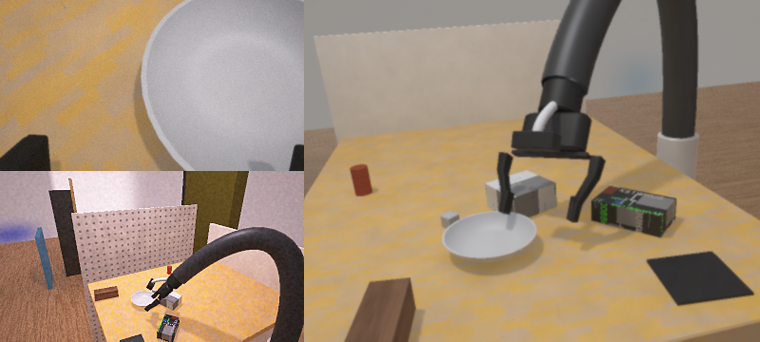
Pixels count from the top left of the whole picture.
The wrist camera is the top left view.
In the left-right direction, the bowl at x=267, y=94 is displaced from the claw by 6.5 cm right.
